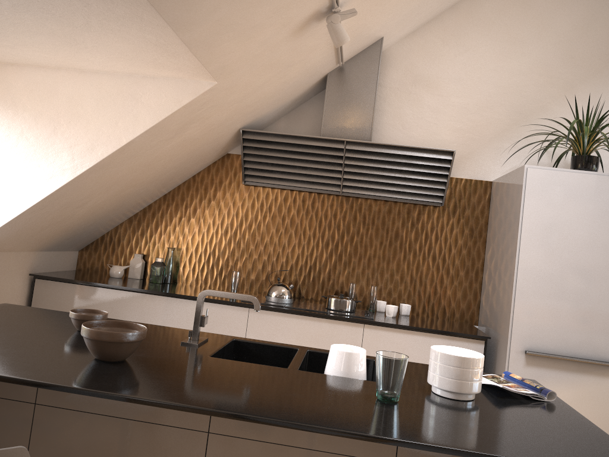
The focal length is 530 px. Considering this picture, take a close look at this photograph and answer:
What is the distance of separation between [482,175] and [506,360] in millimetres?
1440

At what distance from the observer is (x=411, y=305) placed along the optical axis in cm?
395

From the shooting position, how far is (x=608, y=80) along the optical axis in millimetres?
3938

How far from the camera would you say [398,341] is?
3.36 metres

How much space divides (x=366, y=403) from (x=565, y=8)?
12.1 feet

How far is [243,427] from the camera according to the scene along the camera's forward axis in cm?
169

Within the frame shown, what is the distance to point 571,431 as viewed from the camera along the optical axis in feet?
5.12

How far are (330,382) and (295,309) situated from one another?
167 cm

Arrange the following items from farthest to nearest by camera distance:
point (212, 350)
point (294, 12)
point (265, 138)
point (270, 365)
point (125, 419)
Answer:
point (265, 138), point (294, 12), point (270, 365), point (212, 350), point (125, 419)

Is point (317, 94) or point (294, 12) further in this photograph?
point (317, 94)

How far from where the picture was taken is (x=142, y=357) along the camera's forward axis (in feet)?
5.90

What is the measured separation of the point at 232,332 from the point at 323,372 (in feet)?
4.37

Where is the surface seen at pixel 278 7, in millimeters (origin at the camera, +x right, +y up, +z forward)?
(-126, 964, 2558)

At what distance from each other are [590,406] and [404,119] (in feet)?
7.46

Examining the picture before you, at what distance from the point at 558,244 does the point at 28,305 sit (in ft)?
11.5

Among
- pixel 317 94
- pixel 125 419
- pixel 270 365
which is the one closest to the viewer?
pixel 125 419

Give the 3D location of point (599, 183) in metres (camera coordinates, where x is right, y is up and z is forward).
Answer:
(1.75, 0.13, 3.14)

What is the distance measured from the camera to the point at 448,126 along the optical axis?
4.03 m

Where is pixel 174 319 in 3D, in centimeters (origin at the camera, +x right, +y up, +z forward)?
(-87, -76, 351)

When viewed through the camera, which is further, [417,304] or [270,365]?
[417,304]

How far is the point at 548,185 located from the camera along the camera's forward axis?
3.16 meters

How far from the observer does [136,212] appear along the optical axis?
4217 millimetres
